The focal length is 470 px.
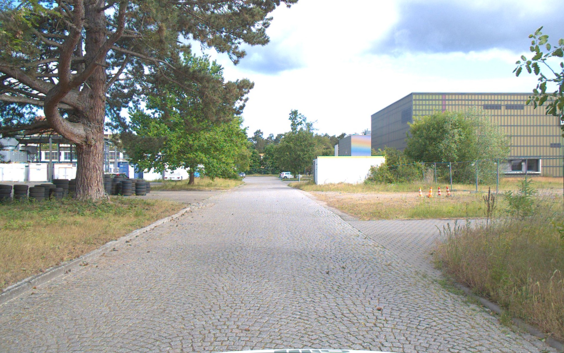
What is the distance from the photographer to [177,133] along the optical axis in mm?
40057

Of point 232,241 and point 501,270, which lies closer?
point 501,270

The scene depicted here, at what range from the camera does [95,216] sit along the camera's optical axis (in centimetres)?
1323

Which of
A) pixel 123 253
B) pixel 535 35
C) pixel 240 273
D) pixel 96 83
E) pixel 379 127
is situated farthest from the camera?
pixel 379 127

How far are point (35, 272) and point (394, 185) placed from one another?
1270 inches

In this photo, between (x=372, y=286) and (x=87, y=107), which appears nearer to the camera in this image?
(x=372, y=286)

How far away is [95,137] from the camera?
16954mm

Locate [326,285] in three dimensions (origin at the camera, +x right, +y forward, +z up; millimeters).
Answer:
(544, 6462, -1449)

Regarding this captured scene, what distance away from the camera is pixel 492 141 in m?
40.3

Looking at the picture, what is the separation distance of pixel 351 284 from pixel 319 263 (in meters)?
1.47

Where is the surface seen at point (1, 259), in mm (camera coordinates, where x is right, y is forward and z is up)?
(-4209, 7011, -1215)

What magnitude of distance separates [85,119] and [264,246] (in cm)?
1034

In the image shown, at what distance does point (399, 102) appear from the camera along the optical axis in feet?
204

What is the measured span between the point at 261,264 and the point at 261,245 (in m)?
1.95

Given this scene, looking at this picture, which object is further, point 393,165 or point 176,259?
point 393,165

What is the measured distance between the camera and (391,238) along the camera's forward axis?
444 inches

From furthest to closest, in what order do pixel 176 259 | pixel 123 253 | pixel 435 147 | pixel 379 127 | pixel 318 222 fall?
pixel 379 127, pixel 435 147, pixel 318 222, pixel 123 253, pixel 176 259

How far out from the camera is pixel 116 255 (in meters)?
9.31

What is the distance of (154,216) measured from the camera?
1531cm

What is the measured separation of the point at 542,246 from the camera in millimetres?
7228

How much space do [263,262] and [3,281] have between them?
12.6 ft

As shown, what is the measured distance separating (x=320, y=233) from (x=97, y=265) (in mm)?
5471

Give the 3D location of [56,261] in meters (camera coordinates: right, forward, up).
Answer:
(-3.81, 7.84, -1.38)
